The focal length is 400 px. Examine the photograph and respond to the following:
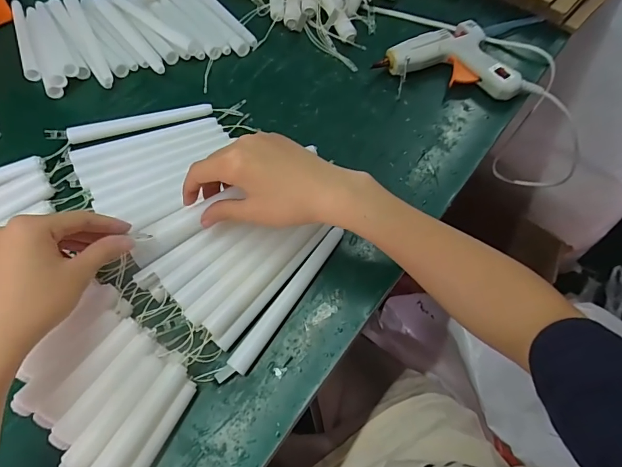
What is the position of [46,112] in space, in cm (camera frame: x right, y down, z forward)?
(-29.9, -13.7, 45.7)

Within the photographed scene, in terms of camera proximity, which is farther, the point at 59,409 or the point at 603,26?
the point at 603,26

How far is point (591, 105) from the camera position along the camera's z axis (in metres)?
0.667

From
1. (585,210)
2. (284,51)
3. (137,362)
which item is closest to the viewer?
(137,362)

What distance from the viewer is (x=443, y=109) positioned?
0.428 m

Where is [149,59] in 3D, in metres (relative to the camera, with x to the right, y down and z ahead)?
(-0.185, -0.198, 0.459)

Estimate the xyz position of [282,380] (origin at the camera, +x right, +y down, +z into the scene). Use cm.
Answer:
(-2.2, 11.6, 31.9)

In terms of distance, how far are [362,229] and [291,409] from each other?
150 mm

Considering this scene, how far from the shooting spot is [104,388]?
0.298 metres

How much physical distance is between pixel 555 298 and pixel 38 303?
13.68 inches

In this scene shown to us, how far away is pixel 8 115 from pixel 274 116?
301 millimetres

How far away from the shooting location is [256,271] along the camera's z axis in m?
0.337

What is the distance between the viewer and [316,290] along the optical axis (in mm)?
351

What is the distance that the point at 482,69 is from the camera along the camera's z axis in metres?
0.425

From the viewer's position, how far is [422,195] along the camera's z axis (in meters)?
0.384

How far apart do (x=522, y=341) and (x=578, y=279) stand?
0.890 meters

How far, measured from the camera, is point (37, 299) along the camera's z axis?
0.256 metres

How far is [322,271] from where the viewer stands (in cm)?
35.8

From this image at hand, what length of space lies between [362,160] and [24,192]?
13.04 inches

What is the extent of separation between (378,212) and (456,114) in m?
0.213

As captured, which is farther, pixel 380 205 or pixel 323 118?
pixel 323 118

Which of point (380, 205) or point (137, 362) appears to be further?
point (137, 362)

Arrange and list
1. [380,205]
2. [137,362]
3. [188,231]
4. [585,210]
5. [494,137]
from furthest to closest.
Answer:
[585,210]
[494,137]
[188,231]
[137,362]
[380,205]
